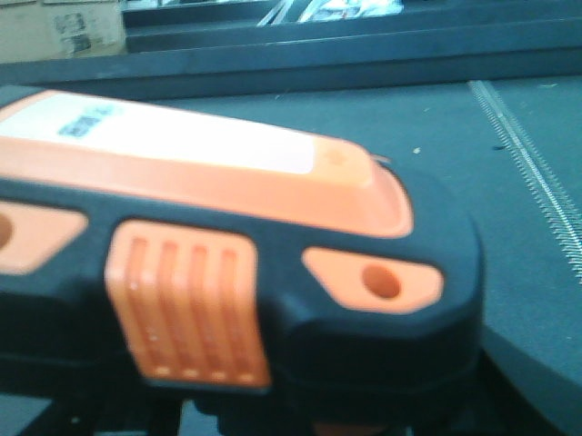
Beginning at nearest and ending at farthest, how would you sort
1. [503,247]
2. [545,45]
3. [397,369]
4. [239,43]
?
1. [397,369]
2. [503,247]
3. [545,45]
4. [239,43]

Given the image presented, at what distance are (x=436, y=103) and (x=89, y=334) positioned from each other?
65.3 cm

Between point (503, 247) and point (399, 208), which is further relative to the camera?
point (503, 247)

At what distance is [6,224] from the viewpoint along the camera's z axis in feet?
0.203

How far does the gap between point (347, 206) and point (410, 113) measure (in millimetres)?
595

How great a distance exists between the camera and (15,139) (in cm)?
7.3

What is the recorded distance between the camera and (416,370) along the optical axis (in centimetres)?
6.2

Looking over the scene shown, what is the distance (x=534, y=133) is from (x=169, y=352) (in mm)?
576

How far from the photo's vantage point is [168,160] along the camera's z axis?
7.3 cm

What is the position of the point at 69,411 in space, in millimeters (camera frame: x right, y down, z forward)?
(-40, 38, 82)

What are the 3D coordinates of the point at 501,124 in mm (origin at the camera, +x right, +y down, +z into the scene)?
(264, -100, 570)

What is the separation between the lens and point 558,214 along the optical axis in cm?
41.1

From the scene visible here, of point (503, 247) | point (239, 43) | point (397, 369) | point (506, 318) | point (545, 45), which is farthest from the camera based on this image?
point (239, 43)

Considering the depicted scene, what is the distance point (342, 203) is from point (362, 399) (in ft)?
0.095

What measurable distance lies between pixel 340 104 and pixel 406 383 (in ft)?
2.127

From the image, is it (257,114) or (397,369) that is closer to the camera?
(397,369)

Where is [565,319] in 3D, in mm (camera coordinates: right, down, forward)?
(191, 81, 318)

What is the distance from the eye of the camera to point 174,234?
0.207ft

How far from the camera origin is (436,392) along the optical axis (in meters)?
0.066

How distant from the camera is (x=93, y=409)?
8.3 cm

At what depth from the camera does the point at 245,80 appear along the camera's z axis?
2.459ft

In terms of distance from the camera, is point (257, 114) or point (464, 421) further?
point (257, 114)

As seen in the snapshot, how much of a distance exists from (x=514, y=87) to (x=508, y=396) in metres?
0.685
